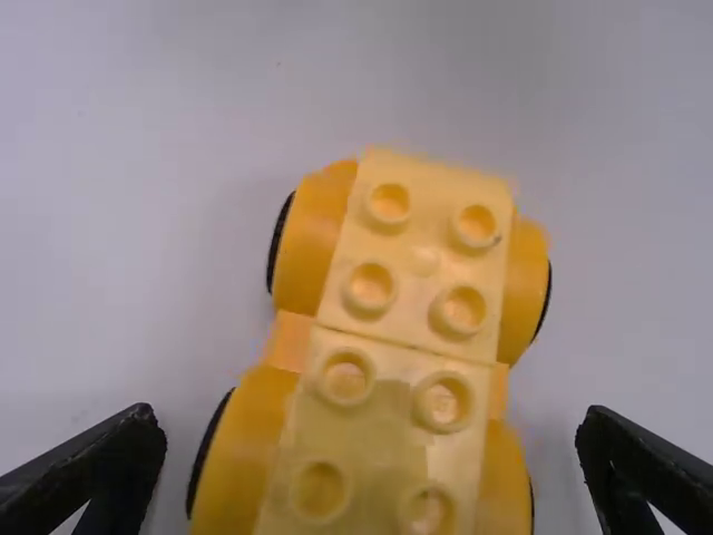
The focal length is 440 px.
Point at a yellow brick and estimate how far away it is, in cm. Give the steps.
Pixel: (417, 275)
Endpoints: (340, 235), (505, 274)
Size in pixels = √((505 − 340)² + (274 − 235)²) = 170 px
Physical size ≈ 3.1 cm
Distance from the camera = focal length × physical size / size in pixels = 440 × 3.1 / 170 = 8.0 cm
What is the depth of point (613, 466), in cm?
8.2
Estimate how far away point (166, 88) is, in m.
0.136
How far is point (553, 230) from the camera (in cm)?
13.1
